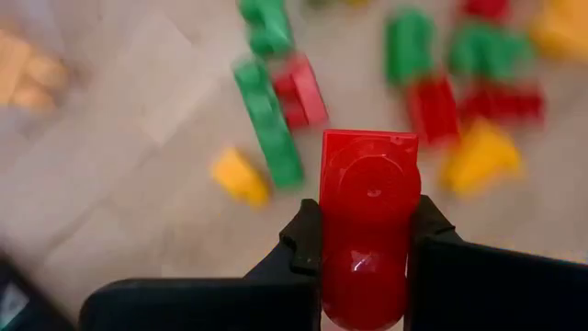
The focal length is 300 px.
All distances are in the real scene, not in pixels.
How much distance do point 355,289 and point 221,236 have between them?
25.3 centimetres

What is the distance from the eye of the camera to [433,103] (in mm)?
263

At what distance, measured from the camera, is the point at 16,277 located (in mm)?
320

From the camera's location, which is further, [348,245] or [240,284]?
[348,245]

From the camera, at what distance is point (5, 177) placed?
315 mm

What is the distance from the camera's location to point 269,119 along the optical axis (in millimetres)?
270

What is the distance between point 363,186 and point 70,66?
34.7cm

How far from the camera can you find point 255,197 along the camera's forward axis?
0.287m

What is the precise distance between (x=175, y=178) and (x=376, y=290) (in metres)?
0.273

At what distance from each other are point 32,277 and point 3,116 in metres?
0.177

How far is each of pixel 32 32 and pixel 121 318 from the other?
390mm

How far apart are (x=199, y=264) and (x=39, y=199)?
0.187 m

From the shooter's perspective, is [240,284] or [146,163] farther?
[146,163]

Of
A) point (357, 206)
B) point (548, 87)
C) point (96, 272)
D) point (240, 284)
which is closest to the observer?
point (240, 284)

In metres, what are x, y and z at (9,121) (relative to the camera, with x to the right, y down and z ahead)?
(-0.300, -0.049, 0.309)

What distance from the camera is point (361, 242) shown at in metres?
0.089

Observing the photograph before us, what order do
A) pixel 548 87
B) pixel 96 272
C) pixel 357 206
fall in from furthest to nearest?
pixel 96 272 → pixel 548 87 → pixel 357 206

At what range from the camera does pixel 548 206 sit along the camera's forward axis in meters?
0.306

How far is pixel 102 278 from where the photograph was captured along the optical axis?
0.325 m

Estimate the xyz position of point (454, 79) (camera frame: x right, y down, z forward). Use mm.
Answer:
(155, -87, 290)

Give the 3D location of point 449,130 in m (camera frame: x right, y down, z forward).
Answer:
(0.137, -0.034, 0.264)

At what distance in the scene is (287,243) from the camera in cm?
7.7

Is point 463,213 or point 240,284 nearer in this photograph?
point 240,284
